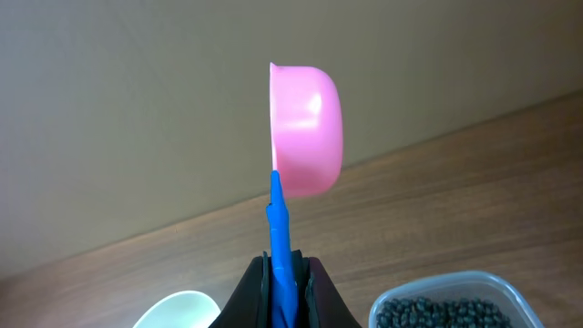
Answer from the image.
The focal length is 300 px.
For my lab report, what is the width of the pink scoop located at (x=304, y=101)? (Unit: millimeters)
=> 32 mm.
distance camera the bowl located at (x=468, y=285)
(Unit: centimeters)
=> 33.2 cm.
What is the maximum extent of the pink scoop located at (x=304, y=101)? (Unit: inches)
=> 2.4 in.
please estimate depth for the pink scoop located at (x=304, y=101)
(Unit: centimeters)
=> 12.9 cm.
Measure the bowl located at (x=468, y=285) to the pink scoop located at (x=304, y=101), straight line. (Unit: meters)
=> 0.329 m.
